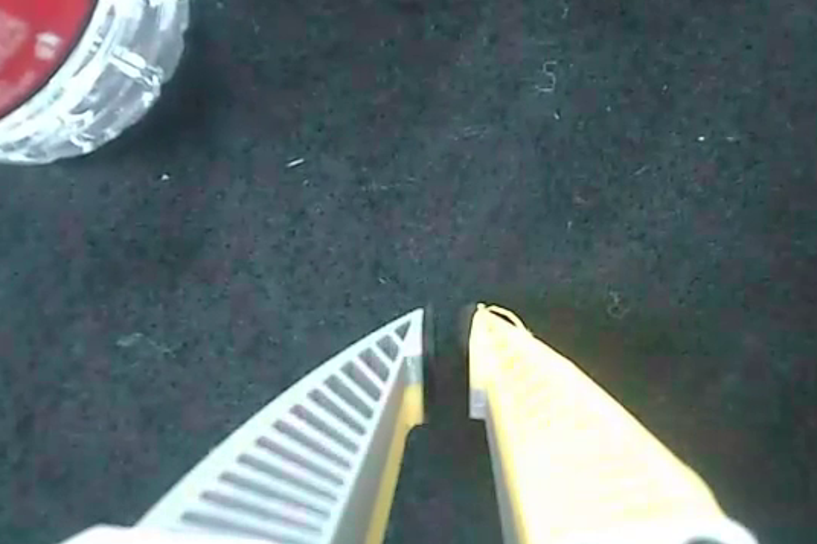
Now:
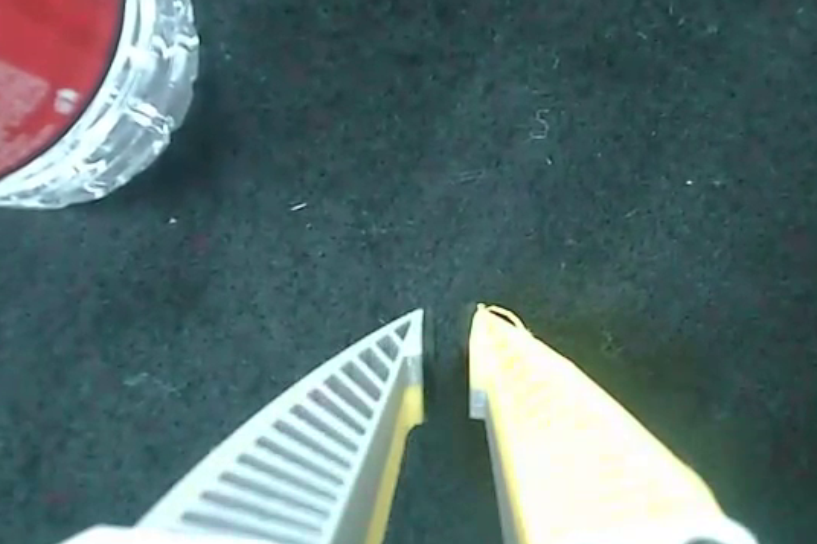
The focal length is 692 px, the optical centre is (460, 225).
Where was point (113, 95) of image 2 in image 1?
[97, 42]
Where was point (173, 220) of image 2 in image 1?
[165, 176]
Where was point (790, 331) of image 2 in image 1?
[803, 293]
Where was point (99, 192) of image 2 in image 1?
[88, 146]
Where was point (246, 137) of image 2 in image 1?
[240, 90]
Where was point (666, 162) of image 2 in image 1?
[679, 117]
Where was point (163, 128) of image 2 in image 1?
[153, 80]
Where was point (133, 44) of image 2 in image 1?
out of view
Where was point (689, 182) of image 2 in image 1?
[702, 138]
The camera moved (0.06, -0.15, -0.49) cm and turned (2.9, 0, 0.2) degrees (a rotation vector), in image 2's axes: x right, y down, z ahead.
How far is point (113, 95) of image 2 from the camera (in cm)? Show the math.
Match in image 1: (97, 42)
Lens distortion: small
Corrected for the turn = (97, 42) rotated by (-2.9, 0, -0.2) degrees = (101, 80)
Parallax in y = 80 - 95 = -15 px
Pixels from centre = 80 - 225 = -145 px
Depth = (focal length * move down - pixels from centre * move ahead) / parallax = (692 * (-0.15) - (-145) * (-0.49)) / (-15) = (-103.8 - 71.05) / (-15) = -174.85 / (-15) = 11.7 cm
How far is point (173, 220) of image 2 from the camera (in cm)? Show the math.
Match in image 1: (165, 176)
Lens distortion: small
Corrected for the turn = (165, 176) rotated by (-2.9, 0, -0.2) degrees = (166, 212)
Parallax in y = 212 - 220 = -8 px, too small to triangulate
Depth by eye ~ 14.2 cm
